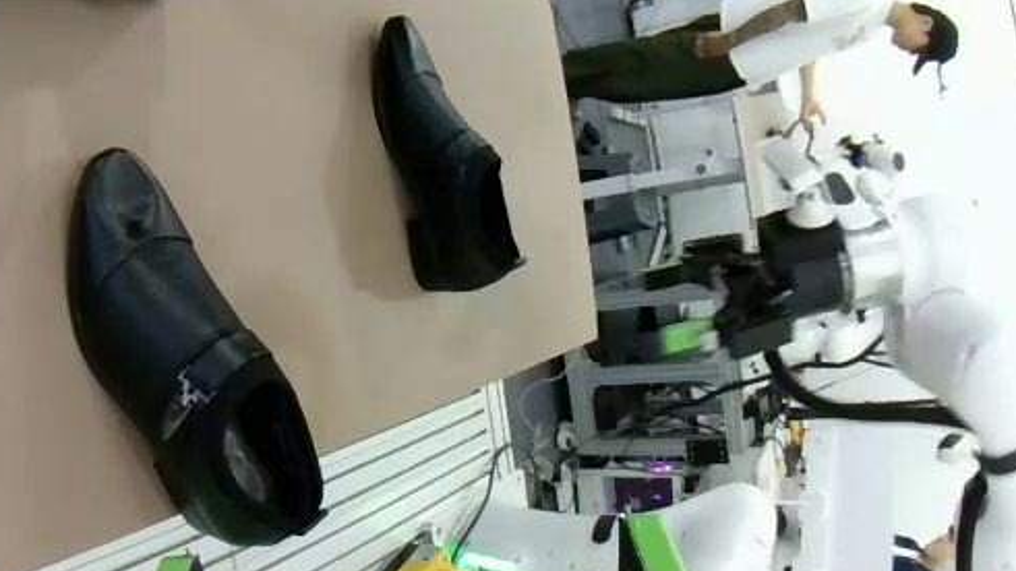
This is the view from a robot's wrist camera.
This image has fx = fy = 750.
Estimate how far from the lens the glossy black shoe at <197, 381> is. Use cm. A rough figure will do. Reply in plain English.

Somewhere near 43 centimetres.

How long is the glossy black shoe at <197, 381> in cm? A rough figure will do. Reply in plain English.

25 centimetres, roughly.

